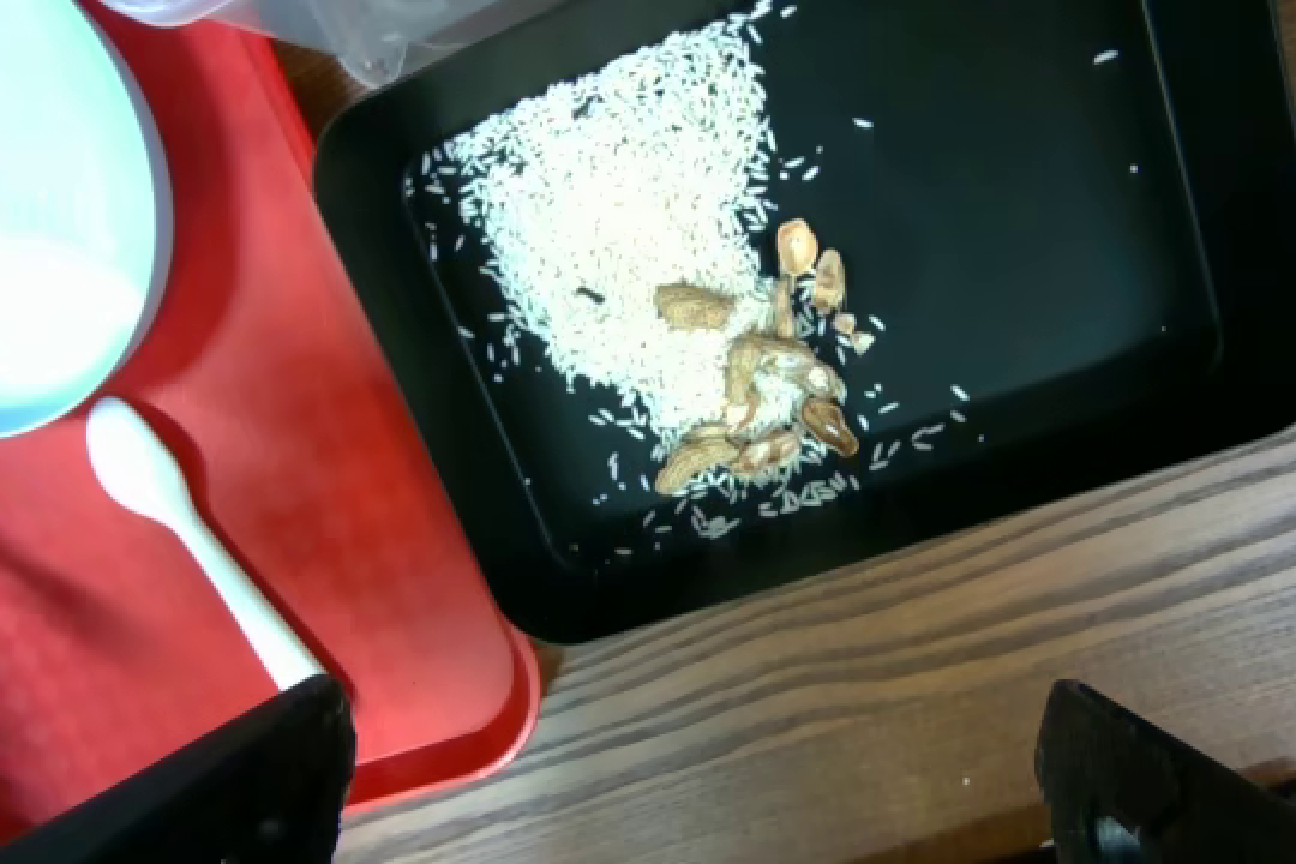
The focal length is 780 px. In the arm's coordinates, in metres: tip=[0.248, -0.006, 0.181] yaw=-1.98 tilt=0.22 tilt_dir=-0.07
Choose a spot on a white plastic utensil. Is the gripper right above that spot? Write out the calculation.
White plastic utensil: pixel (138, 471)
Going straight down, the gripper lands at: (736, 417)
Gap right in the image ≈ -0.233 m
Gap up in the image ≈ -0.028 m
Image right, in the arm's axes = (cos(yaw), sin(yaw)) = (cos(-1.98), sin(-1.98)) = (-0.398, -0.917)
Image up, in the arm's axes = (-sin(yaw), cos(yaw)) = (0.917, -0.398)
Move = gap right × image right + gap up × image up = -0.233 × (-0.398, -0.917) + (-0.028) × (0.917, -0.398) = (0.067, 0.225) m
New position = tip + move = (0.248, -0.006) + (0.067, 0.225) = (0.315, 0.219) m
Distance to move = √(0.067² + 0.225²) = 0.235 m
Lined up (within 0.02 m)? 0.235 ≥ 0.02, so no
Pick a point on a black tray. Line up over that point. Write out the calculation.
Black tray: pixel (1098, 289)
Going straight down, the gripper lands at: (736, 417)
Gap right in the image ≈ 0.119 m
Gap up in the image ≈ 0.045 m
Image right, in the arm's axes = (cos(yaw), sin(yaw)) = (cos(-1.98), sin(-1.98)) = (-0.398, -0.917)
Image up, in the arm's axes = (-sin(yaw), cos(yaw)) = (0.917, -0.398)
Move = gap right × image right + gap up × image up = 0.119 × (-0.398, -0.917) + 0.045 × (0.917, -0.398) = (-0.006, -0.127) m
New position = tip + move = (0.248, -0.006) + (-0.006, -0.127) = (0.242, -0.133) m
Distance to move = √((-0.006)² + (-0.127)²) = 0.127 m
Lined up to begin with (within 0.02 m)? 0.127 ≥ 0.02, so no
